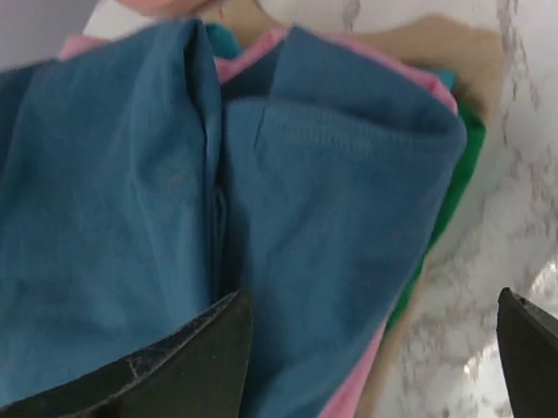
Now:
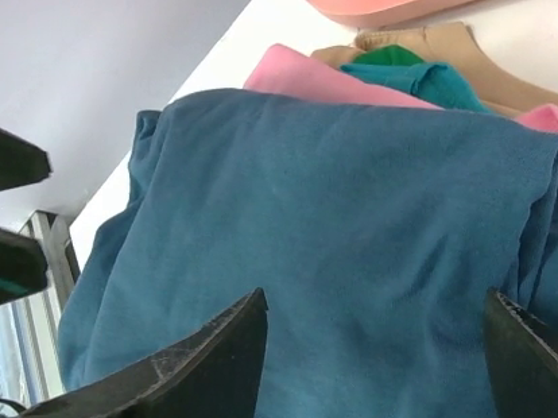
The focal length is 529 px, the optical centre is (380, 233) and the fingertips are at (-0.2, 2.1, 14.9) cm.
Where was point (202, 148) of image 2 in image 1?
out of view
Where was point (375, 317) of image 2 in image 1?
[130, 209]
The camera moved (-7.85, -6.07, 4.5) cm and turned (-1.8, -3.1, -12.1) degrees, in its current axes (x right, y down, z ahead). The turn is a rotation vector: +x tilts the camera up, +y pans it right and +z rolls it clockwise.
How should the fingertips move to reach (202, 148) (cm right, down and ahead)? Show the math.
Same point in image 1: out of view, so can't triangulate
Depth: about 20.0 cm
Right of the camera = (x - centre x) * depth / focal length = (202 - 380) * 20.0 / 529 = -6.7 cm
Down from the camera = (y - centre y) * depth / focal length = (148 - 233) * 20.0 / 529 = -3.2 cm
From the fingertips = (right, down, depth) - fingertips = (-6.7, -3.2, 20.0) - (-0.2, 2.1, 14.9) = (-6.5, -5.3, 5.1) cm
Between the fingers? no
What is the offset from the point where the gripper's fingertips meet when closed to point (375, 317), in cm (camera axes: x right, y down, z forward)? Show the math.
Same point in image 1: (130, 209)
Lens distortion: small
Corrected for the turn = (130, 209) rotated by (1.8, 3.1, 12.1) degrees = (175, 145)
Disparity in x = 175 - 375 = -200 px
Pixels from centre = 175 - 380 = -205 px
Depth = (focal length * move right - pixels from centre * move ahead) / disparity = (529 * (-7.85) - (-205) * 4.5) / (-200) = (-4152.65 - (-922.5)) / (-200) = -3230.15 / (-200) = 16.2 cm
Right of the camera = (x - centre x) * depth / focal length = (375 - 380) * 16.2 / 529 = -0.2 cm
Down from the camera = (y - centre y) * depth / focal length = (317 - 233) * 16.2 / 529 = 2.6 cm
From the fingertips = (right, down, depth) - fingertips = (-0.2, 2.6, 16.2) - (-0.2, 2.1, 14.9) = (0.0, 0.5, 1.3) cm
Between the fingers? maybe
